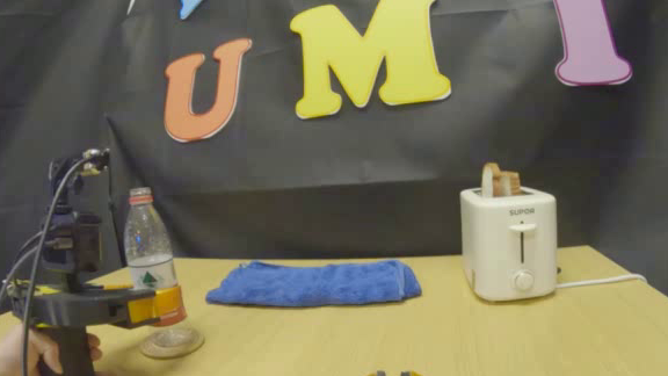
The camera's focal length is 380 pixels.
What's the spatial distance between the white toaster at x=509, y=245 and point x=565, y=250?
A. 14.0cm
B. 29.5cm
B

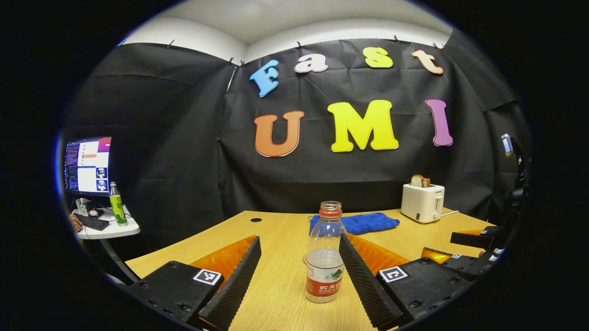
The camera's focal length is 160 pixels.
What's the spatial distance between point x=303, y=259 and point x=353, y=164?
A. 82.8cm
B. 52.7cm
B

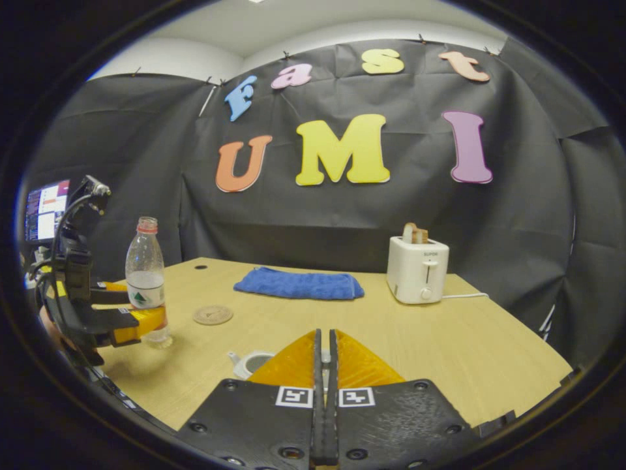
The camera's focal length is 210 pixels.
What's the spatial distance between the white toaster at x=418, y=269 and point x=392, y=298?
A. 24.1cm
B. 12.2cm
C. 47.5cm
B

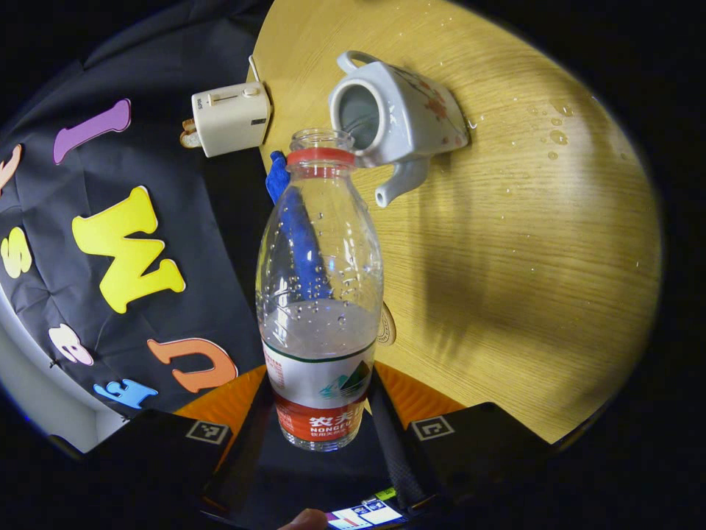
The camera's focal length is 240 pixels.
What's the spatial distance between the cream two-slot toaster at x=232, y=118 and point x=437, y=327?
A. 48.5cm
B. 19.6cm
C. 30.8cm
A

